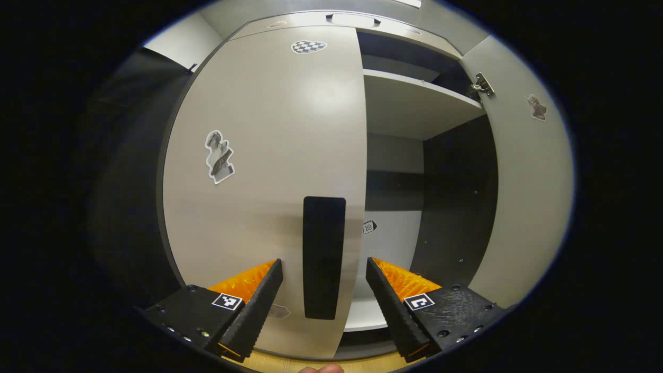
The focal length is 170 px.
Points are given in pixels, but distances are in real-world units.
The distance separating the point at column 313, row 66 and the point at column 277, row 114 is roughly 0.081 metres.
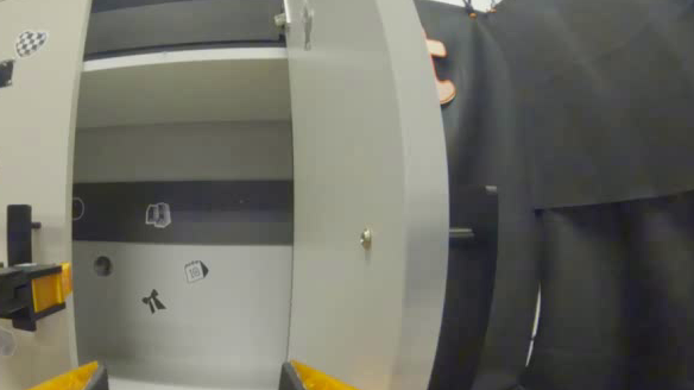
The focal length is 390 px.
The distance separating the inner back panel seen at column 155, row 301 and the point at column 515, row 189 is roughly 0.976 metres.
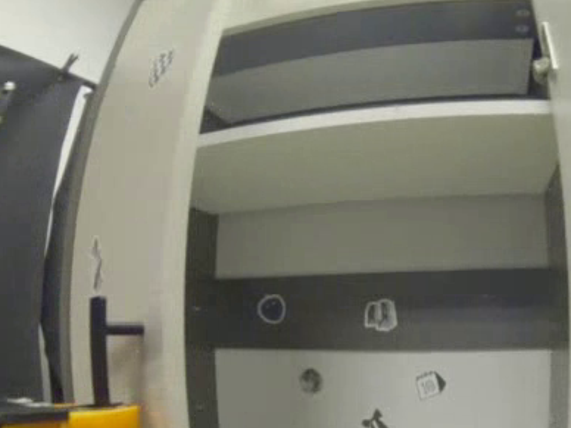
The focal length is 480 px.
The distance separating the shoe cabinet seen at column 378, row 158 and the point at column 352, row 43 is roughly 0.173 metres.
